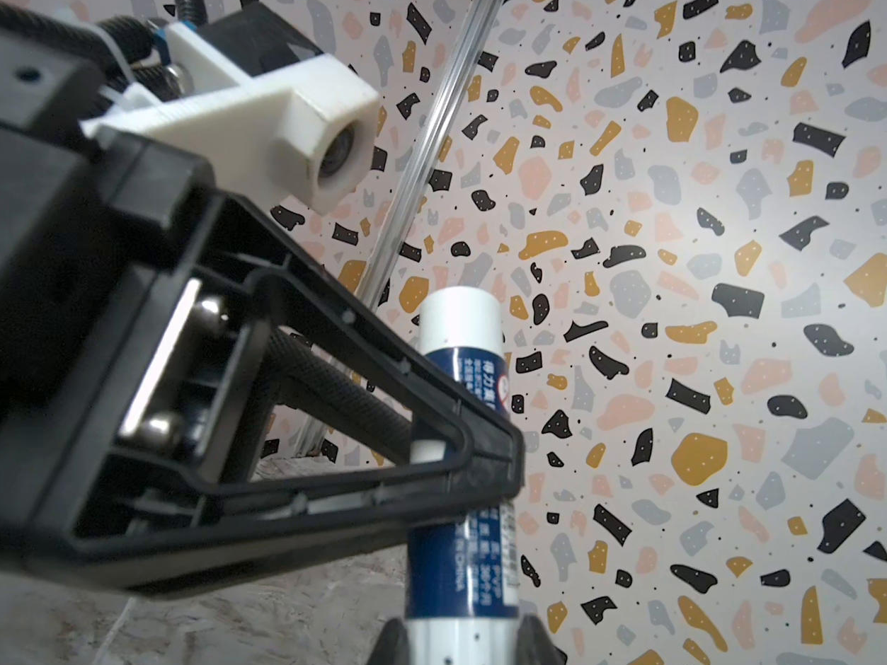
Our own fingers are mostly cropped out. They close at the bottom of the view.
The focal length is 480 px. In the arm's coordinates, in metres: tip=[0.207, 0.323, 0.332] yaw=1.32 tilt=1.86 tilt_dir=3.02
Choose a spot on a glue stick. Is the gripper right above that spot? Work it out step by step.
Glue stick: at (460, 567)
Going straight down, the gripper lands at: (457, 642)
Offset right in the picture ≈ -0.004 m
Offset up in the picture ≈ 0.004 m
Picture right, in the arm's axes = (cos(yaw), sin(yaw)) = (cos(1.32), sin(1.32)) = (0.248, 0.969)
Picture up, in the arm's axes = (-sin(yaw), cos(yaw)) = (-0.969, 0.248)
Move = offset right × picture right + offset up × picture up = -0.004 × (0.248, 0.969) + 0.004 × (-0.969, 0.248) = (-0.005, -0.003) m
Target = tip + move = (0.207, 0.323) + (-0.005, -0.003) = (0.202, 0.320) m
Distance to move = √((-0.005)² + (-0.003)²) = 0.006 m
Lined up (within 0.02 m)? 0.006 < 0.02, so yes
